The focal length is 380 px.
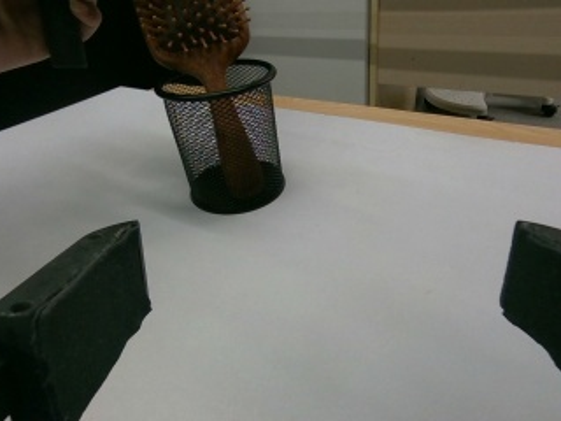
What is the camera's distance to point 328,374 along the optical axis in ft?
0.602

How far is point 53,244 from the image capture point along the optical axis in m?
0.297

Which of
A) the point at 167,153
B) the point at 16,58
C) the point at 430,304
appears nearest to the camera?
the point at 430,304

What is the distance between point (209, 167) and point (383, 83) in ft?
4.463

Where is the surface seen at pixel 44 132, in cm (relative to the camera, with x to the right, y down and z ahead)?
(-31.6, -10.5, 51.5)

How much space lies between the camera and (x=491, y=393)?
16.7 cm

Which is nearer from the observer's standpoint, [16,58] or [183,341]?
[183,341]

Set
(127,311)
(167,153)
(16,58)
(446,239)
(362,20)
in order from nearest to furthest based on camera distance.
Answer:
(127,311) → (446,239) → (16,58) → (167,153) → (362,20)

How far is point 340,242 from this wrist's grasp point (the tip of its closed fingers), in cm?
15.5

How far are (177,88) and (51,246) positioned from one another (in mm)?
156

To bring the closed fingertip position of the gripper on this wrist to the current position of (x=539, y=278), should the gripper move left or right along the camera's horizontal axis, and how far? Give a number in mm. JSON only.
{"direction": "right", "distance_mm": 44}

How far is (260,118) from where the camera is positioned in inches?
10.97

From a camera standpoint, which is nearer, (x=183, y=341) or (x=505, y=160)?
(x=183, y=341)

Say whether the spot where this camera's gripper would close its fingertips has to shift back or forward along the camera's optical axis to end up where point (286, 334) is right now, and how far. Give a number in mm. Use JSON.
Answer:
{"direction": "forward", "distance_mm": 93}

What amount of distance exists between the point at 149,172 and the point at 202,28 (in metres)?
0.156

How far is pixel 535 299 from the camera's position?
0.267 ft

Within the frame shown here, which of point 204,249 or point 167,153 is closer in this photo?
point 204,249

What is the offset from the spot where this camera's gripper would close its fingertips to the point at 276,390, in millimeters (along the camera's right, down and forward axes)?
(-13, 79, 68)

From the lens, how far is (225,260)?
10.31 inches

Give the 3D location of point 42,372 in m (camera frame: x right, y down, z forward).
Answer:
(-0.036, 0.025, 0.058)

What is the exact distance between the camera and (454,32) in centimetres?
124.2

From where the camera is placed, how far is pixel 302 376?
0.184 meters

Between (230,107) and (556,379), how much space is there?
234 millimetres

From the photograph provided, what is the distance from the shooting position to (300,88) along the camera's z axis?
1.654m

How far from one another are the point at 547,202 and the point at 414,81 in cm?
127.3

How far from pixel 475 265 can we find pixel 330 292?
0.091 m

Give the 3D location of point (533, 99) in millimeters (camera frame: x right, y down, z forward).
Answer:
(1238, -544, 1821)
